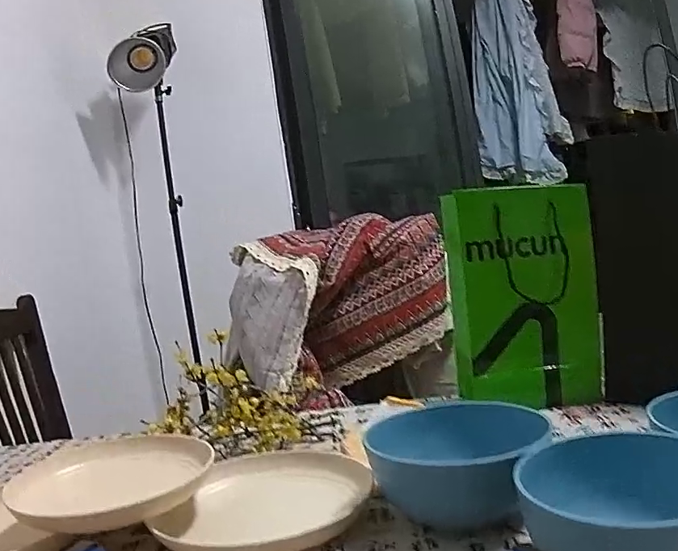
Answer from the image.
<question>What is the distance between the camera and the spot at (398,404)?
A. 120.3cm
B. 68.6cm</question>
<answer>B</answer>
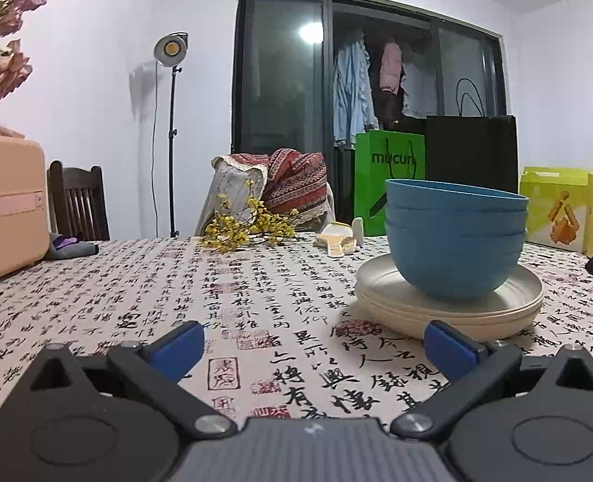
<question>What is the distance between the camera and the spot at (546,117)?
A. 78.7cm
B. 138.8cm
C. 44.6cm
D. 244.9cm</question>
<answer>D</answer>
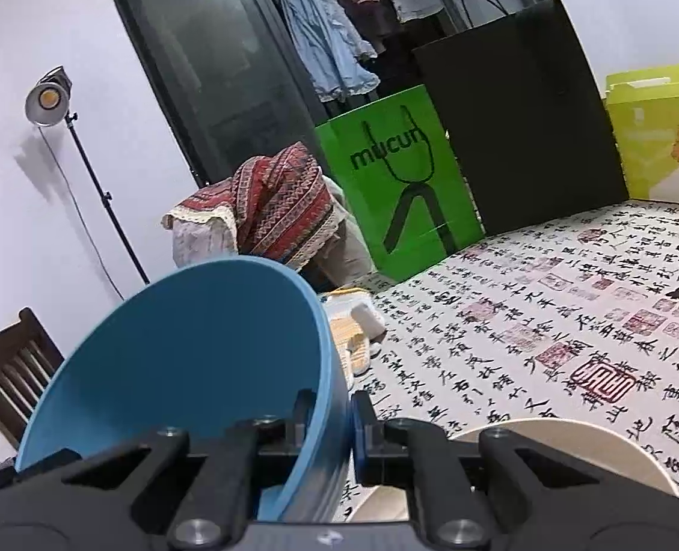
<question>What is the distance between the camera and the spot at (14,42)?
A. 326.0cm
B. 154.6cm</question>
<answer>B</answer>
